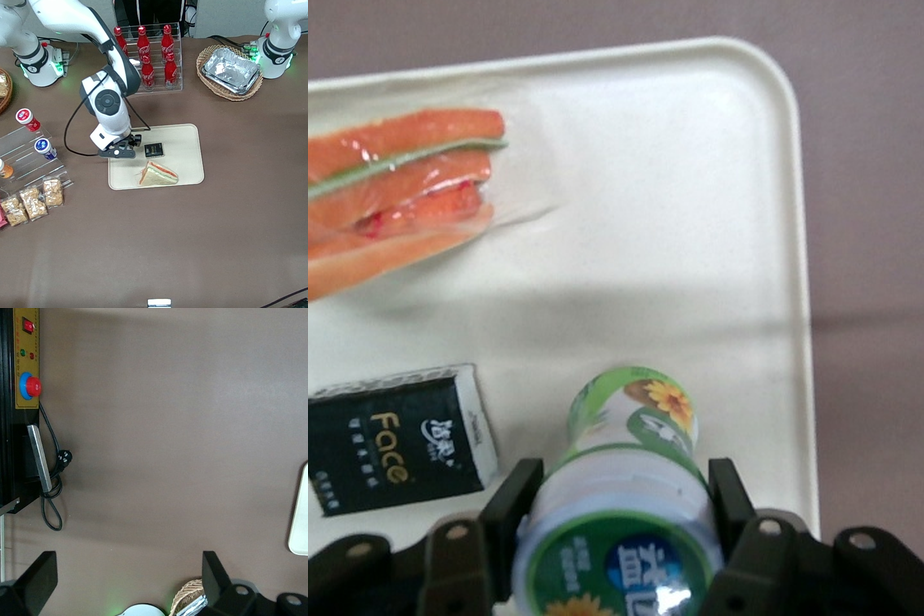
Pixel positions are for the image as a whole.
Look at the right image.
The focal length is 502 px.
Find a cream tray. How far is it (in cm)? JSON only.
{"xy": [669, 163], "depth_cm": 21.7}
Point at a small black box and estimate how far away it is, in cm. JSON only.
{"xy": [394, 439], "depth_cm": 20.6}
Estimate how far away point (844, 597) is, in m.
0.09
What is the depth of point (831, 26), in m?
0.21
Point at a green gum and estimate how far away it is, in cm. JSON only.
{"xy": [623, 501], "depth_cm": 11.7}
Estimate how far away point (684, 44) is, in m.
0.20
